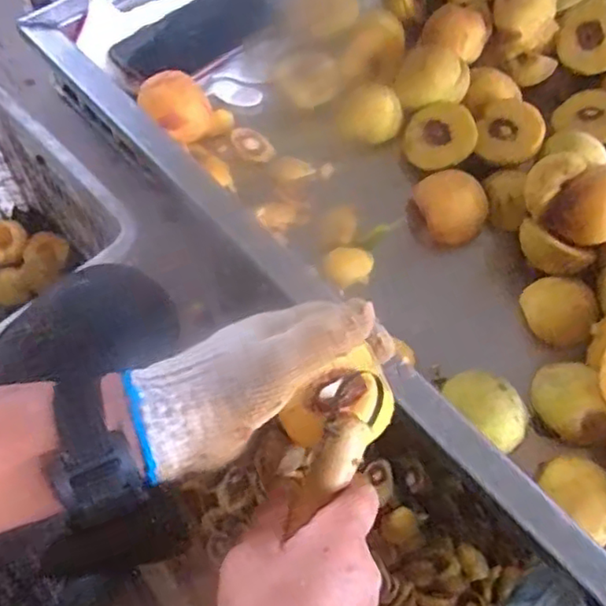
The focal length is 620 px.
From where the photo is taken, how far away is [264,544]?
0.284 m

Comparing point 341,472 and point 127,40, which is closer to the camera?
point 341,472

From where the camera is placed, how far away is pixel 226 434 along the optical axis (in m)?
0.295

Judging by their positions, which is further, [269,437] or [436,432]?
[436,432]

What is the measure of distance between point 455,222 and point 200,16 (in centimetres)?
34.3

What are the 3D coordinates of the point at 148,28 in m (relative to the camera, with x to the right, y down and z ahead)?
(-0.147, -0.261, 0.595)

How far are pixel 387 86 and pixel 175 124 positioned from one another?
0.620 ft

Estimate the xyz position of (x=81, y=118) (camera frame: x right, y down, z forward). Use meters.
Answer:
(-0.395, -0.329, 1.113)

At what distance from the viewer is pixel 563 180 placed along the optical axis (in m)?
0.464

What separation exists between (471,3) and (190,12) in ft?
0.906

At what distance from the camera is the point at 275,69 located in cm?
57.4

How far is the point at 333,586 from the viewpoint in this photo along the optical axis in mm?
260

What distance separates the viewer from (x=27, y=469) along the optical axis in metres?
0.278

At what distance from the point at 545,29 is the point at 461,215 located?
21.1cm

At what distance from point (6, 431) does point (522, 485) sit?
11.19 inches

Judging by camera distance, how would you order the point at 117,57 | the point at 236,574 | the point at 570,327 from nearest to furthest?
the point at 236,574 → the point at 570,327 → the point at 117,57

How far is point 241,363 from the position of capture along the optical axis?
0.962 ft

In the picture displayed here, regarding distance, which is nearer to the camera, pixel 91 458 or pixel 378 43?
pixel 91 458

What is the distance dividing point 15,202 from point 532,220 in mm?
777

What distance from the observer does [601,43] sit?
1.822 feet

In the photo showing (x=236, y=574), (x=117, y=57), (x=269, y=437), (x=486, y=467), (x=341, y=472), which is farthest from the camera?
(x=117, y=57)

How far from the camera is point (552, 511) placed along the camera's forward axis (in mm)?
365

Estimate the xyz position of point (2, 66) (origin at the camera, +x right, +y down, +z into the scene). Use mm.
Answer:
(-536, -423, 1116)
